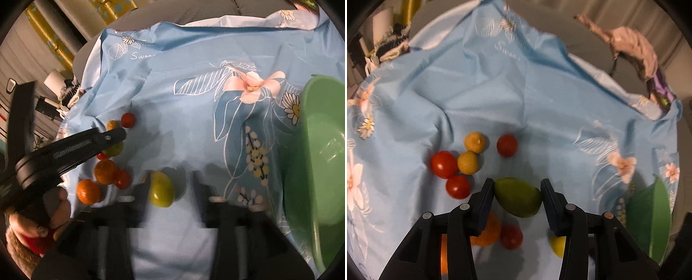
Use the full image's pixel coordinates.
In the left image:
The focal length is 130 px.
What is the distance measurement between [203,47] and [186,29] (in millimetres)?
102

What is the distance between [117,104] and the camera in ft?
0.794

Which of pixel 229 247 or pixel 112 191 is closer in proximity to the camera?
pixel 229 247

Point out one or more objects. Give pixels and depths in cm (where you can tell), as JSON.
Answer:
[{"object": "yellow-green fruit", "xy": [161, 190], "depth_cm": 12.7}, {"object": "green bowl", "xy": [311, 172]}]

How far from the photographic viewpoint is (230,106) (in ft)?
0.470

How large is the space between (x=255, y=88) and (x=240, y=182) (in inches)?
4.84

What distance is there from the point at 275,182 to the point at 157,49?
467 millimetres

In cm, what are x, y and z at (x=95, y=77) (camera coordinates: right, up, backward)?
(-33.8, 27.8, -45.6)

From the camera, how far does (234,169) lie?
0.134 meters

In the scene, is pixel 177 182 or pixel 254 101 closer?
pixel 254 101

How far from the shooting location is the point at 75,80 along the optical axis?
0.494 m

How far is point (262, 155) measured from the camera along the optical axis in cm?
10.0

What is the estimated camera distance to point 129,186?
17.9cm

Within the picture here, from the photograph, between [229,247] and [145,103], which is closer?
[229,247]

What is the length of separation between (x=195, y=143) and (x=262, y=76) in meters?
0.162

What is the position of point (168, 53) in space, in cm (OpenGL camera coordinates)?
(-1.4, 26.1, -33.4)

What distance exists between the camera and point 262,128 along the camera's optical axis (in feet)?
0.382

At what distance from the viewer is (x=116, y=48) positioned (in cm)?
36.0
